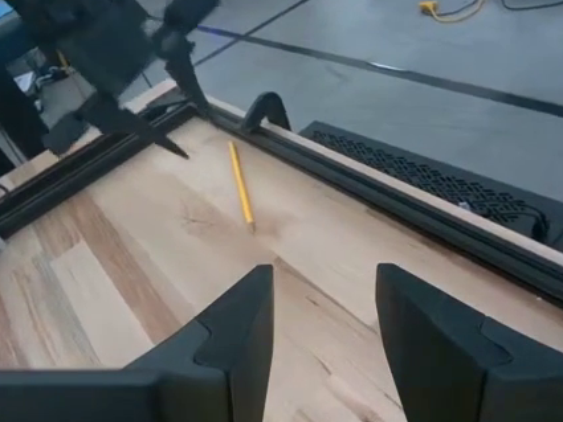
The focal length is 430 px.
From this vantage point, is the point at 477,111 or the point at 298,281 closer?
the point at 298,281

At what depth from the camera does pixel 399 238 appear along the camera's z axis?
38.0cm

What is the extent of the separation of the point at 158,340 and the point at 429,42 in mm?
2545

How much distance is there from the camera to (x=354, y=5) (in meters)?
3.17

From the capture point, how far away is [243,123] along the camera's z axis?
546mm

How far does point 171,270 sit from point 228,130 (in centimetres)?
23.6

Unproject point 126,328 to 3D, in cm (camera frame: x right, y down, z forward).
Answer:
(-14.0, 10.6, 38.9)

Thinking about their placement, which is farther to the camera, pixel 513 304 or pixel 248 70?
pixel 248 70

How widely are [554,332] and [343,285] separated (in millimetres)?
152

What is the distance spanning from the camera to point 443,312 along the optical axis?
7.6 centimetres

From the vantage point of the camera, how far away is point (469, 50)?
2284 millimetres

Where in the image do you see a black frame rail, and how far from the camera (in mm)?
(390,196), 400 mm

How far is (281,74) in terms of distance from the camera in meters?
2.67

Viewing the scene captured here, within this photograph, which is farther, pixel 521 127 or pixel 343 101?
pixel 343 101

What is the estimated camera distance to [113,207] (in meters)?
0.54

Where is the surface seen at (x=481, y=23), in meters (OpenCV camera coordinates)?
(1.162, -1.092, 2.464)

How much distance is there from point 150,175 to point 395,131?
1580 mm

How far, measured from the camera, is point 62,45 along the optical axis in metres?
0.32
